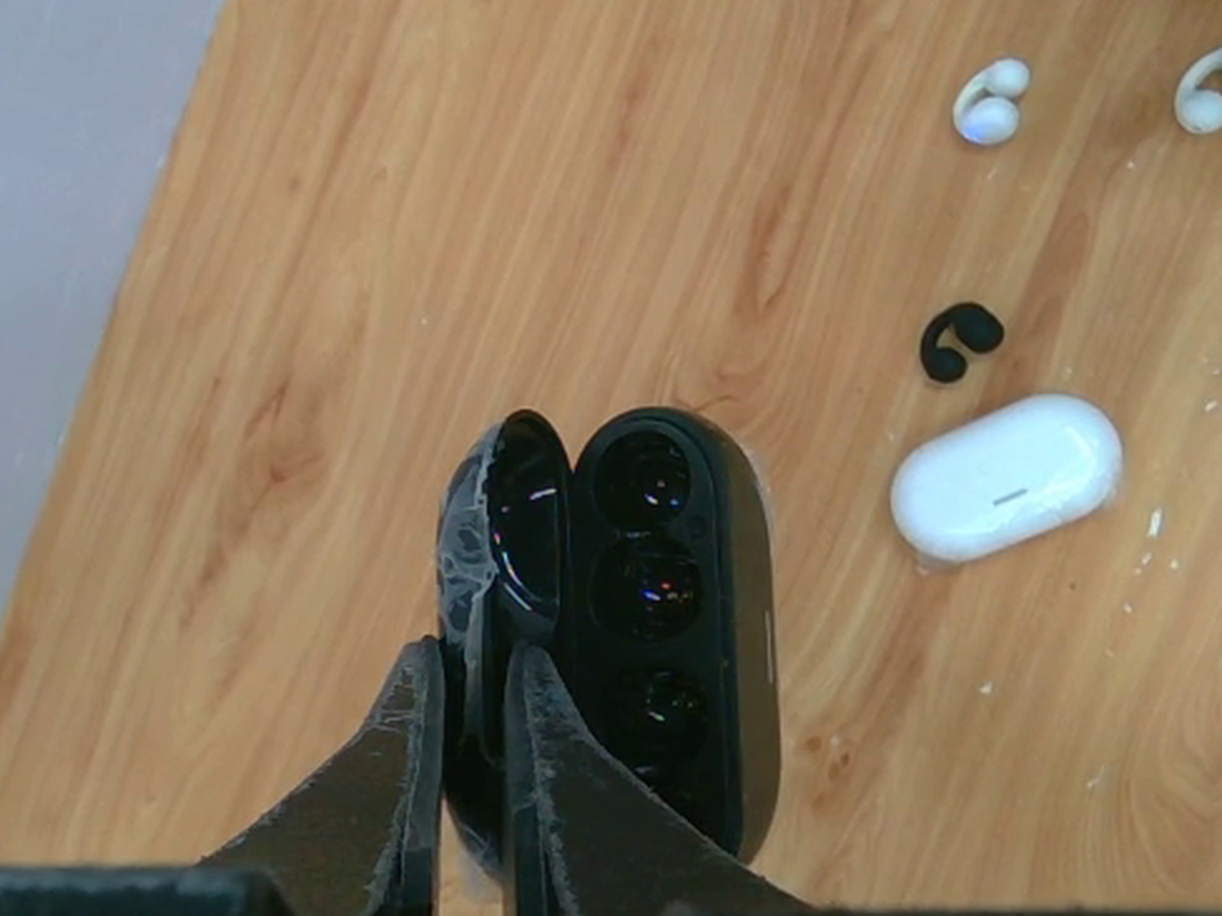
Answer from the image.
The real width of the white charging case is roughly 0.04 metres.
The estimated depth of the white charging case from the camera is 0.33 metres.
